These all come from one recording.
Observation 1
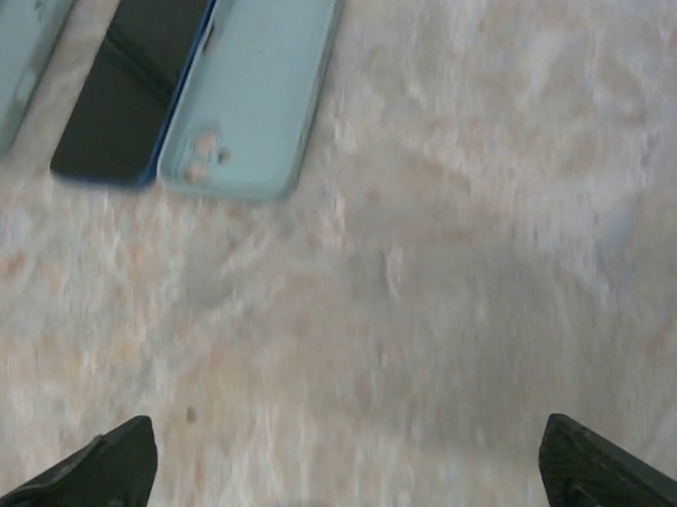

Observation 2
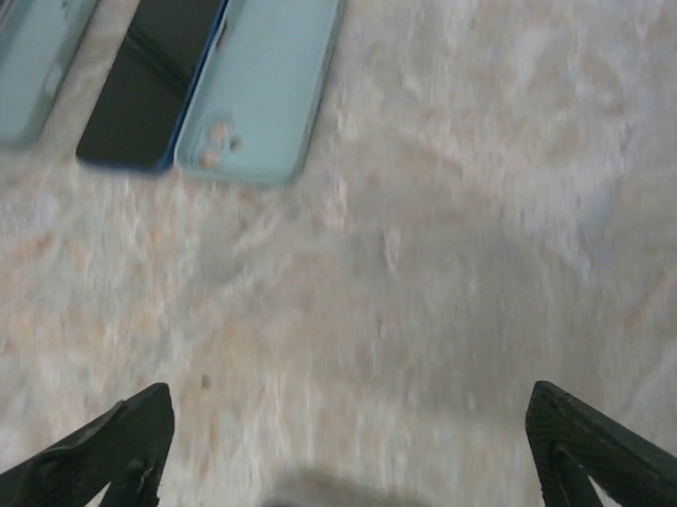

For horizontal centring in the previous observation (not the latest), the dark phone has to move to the right.
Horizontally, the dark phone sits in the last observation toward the left.
